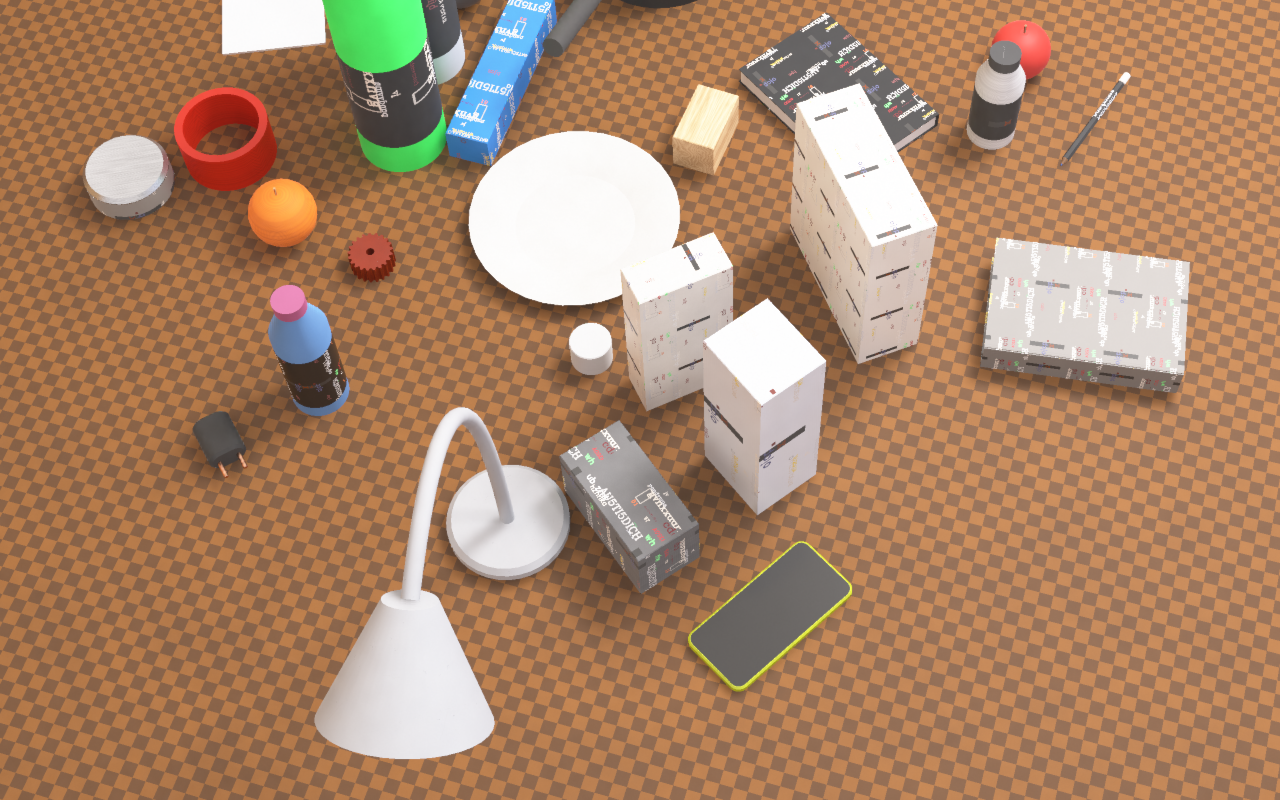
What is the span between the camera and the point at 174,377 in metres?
1.817

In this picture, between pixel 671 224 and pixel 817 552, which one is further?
pixel 671 224

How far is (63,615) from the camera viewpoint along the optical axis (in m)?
1.700

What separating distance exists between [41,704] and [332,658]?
25.2 cm

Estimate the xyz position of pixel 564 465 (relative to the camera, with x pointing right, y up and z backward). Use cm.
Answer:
(-6.6, -5.7, -168.6)

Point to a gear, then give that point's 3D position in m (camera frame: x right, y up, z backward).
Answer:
(371,257), at (-0.258, 0.137, -1.851)

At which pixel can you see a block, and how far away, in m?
(705, 129), 1.883 m

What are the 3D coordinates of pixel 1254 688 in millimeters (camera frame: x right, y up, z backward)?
(519, -244, -1625)

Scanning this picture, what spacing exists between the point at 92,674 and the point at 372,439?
0.323 meters

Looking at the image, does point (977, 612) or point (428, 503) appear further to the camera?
point (977, 612)

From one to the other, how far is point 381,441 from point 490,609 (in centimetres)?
20.1

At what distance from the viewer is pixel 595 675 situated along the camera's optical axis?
65.09 inches

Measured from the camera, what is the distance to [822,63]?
194.9 cm

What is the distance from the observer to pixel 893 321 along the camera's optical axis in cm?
175.1

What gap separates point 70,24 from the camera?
2.038 m

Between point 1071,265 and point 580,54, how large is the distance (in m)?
0.554

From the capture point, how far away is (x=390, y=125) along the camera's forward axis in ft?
6.103

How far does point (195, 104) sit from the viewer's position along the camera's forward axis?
1917 mm
